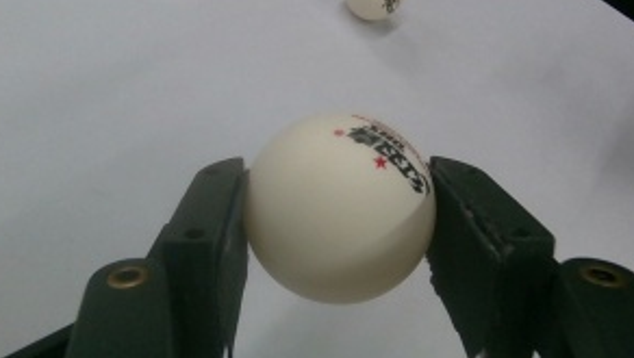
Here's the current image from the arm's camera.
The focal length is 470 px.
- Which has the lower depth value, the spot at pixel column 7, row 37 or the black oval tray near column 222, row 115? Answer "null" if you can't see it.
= null
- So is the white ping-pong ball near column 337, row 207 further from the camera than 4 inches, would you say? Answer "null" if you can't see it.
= No.
